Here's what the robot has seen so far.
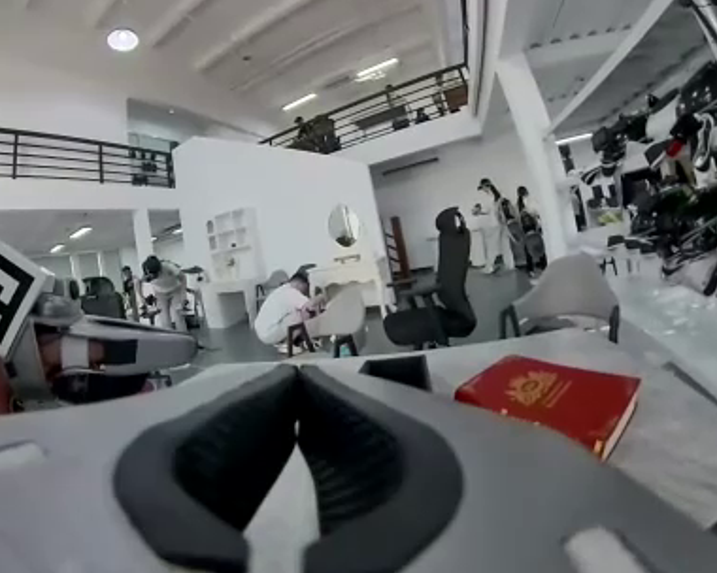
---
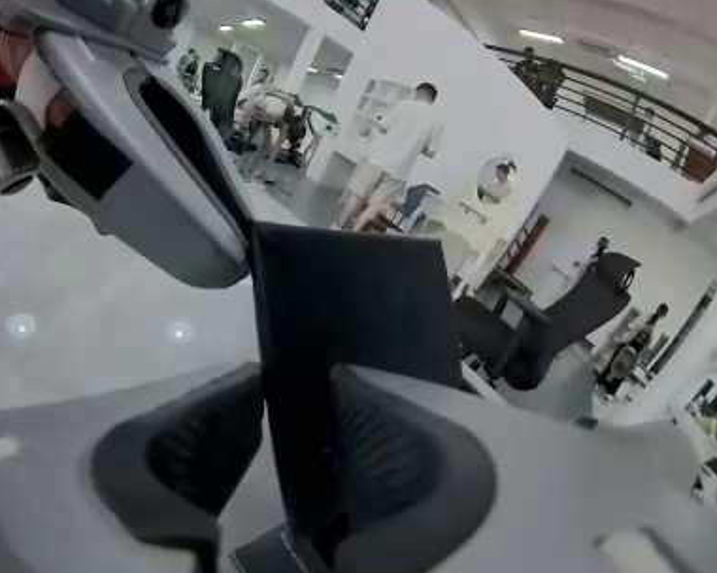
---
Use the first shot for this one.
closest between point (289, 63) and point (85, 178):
point (85, 178)
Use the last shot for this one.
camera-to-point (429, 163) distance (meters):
3.60
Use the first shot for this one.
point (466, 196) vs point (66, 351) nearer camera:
point (66, 351)
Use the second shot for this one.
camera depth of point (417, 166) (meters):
3.71
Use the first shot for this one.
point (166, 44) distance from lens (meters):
4.04
